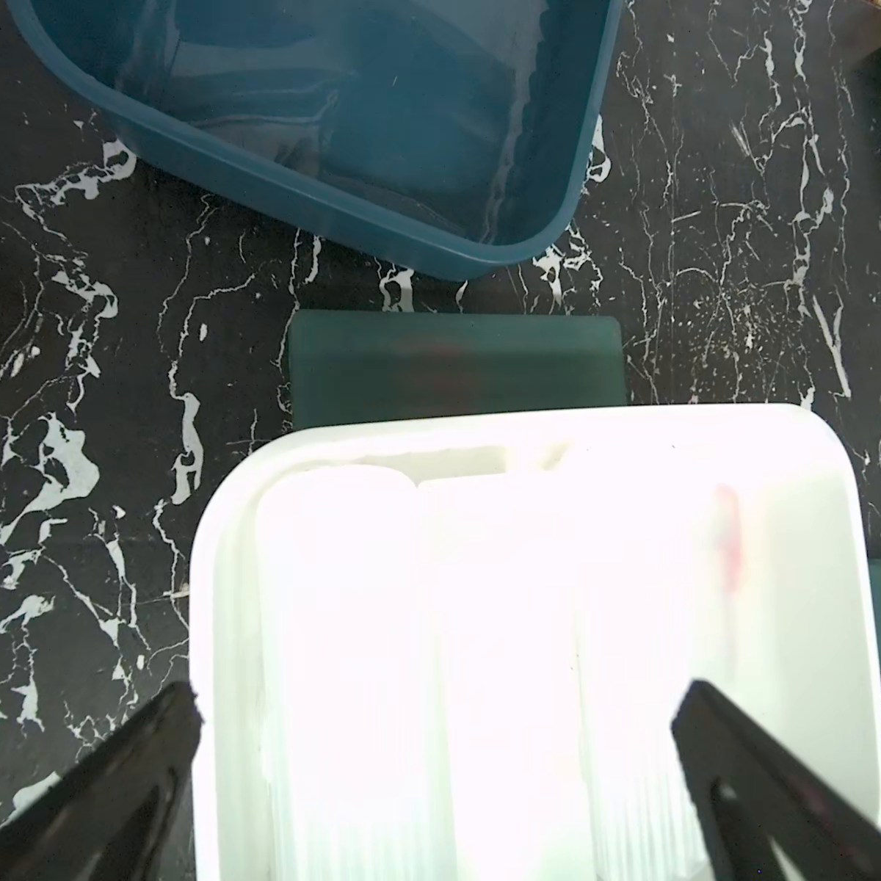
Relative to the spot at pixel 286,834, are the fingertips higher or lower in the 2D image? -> The fingertips are higher in the 2D image.
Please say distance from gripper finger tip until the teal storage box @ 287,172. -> Approximately 7.7 inches.
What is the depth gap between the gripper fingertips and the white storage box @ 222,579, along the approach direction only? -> 3.2 inches from the fingertips.
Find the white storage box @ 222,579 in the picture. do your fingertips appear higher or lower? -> In the picture, the fingertips appear lower than the white storage box @ 222,579.
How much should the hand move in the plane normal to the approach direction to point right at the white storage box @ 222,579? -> It's 3.3 inches left and 1.8 inches down.
